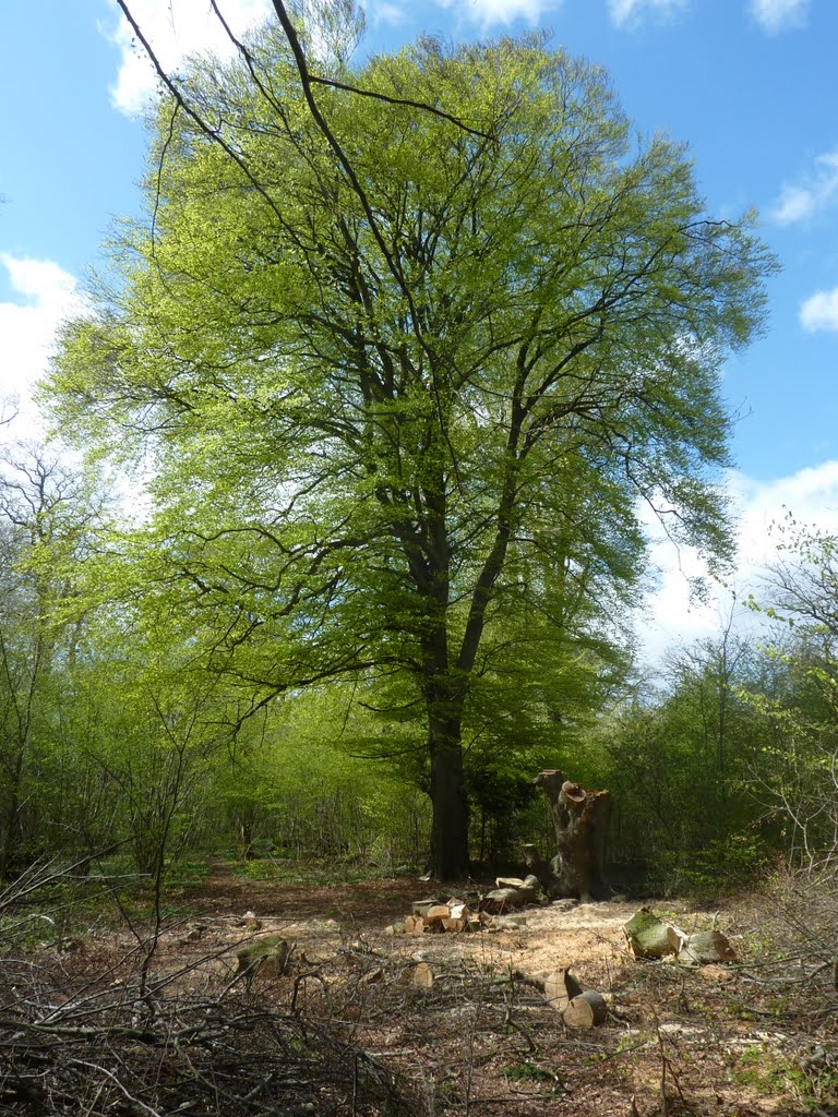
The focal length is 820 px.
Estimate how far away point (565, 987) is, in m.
4.78
